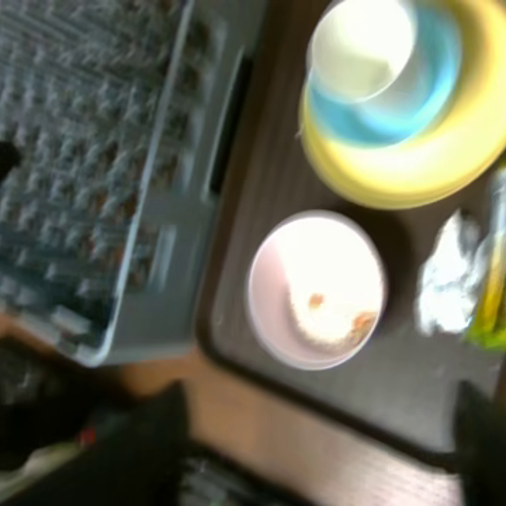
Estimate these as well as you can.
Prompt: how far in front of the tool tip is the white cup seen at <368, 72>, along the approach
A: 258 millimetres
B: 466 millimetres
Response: A

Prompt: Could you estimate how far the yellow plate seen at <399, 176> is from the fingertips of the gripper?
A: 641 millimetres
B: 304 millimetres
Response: B

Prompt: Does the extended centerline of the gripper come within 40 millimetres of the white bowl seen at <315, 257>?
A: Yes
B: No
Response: B

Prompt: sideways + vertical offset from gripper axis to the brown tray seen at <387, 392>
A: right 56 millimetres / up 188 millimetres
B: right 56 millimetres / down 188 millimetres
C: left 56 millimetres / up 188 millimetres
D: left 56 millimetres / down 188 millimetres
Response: B

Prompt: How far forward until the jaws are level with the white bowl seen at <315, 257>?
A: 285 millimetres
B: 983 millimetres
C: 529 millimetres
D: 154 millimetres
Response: A

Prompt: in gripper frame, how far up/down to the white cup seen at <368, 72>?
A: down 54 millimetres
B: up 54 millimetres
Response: B

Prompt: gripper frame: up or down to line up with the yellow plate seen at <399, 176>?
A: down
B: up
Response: A

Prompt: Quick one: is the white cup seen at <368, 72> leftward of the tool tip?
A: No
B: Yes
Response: A

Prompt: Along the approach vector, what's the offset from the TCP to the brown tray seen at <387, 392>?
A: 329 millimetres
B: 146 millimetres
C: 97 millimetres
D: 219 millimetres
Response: D

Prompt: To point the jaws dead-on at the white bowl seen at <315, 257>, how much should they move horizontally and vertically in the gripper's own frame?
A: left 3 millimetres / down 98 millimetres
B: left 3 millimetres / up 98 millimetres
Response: A

